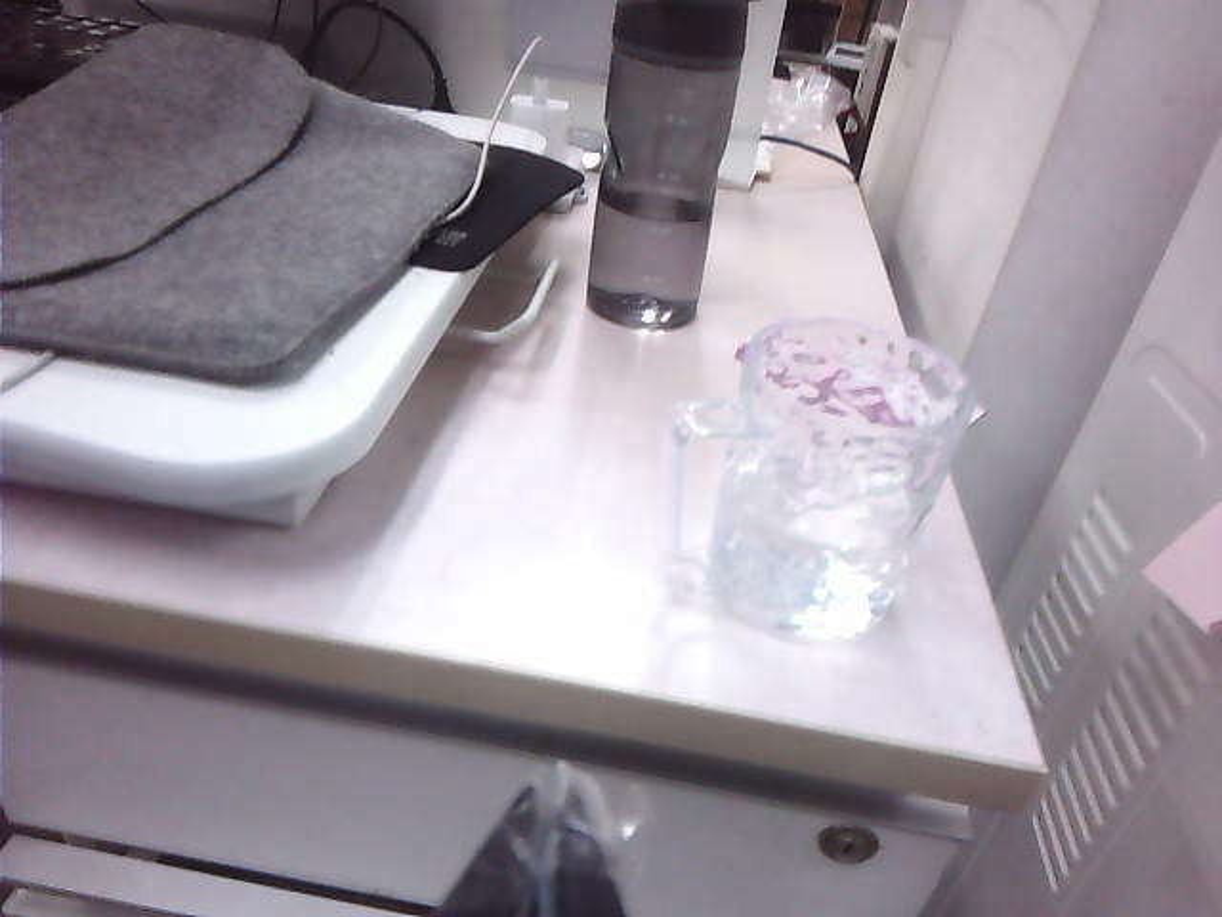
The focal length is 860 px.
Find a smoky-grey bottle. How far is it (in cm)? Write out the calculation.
Position in the image: (659, 172)
Edge pixels: (607, 156), (718, 167)
Apparent span = √((718 - 607)² + (167 - 156)²) = 112 px
True span ≈ 6.2 cm
Depth = focal length · true span / apparent span = 860 · 6.2 / 112 = 47.6 cm
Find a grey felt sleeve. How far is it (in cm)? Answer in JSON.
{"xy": [174, 191], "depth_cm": 41.2}
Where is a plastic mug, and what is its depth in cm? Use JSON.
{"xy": [831, 480], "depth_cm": 27.9}
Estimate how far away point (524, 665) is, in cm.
29.8
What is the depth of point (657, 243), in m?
0.50
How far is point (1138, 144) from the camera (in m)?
0.46
